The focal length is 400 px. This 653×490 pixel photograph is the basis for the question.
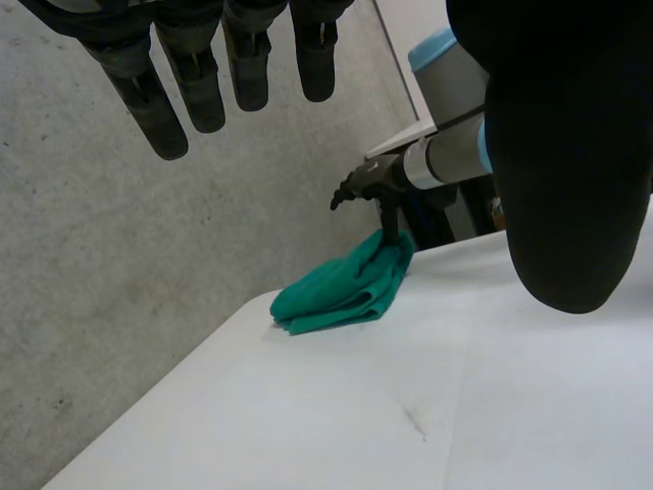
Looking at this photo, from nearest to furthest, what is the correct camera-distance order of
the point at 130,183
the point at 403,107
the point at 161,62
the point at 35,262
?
the point at 35,262 → the point at 130,183 → the point at 161,62 → the point at 403,107

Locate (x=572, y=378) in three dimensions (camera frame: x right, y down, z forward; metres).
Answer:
(0.193, 0.102, 0.312)

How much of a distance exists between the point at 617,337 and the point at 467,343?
0.130 meters

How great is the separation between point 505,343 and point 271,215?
0.795 m

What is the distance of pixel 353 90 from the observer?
1.824 m

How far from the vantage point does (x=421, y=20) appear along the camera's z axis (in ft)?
7.221

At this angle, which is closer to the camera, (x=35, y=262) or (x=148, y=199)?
(x=35, y=262)

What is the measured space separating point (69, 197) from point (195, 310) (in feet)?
0.993

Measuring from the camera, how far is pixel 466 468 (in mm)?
281

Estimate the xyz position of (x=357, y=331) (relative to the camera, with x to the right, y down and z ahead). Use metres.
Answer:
(0.041, 0.112, 0.541)

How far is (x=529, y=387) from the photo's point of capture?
12.75 inches

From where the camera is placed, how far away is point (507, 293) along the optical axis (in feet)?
1.537

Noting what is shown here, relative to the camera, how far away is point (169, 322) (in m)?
0.750

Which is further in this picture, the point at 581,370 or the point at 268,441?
the point at 268,441

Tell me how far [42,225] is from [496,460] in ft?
2.196

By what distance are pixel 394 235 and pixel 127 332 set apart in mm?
476

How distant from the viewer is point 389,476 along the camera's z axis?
0.993ft

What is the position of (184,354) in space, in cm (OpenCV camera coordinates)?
(-27.2, 20.2, 75.7)

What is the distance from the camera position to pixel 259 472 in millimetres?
366

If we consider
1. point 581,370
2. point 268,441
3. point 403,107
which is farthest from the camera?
point 403,107

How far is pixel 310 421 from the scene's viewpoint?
0.406 m

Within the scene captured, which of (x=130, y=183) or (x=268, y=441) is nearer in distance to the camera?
(x=268, y=441)

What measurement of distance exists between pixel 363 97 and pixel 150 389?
5.332 ft
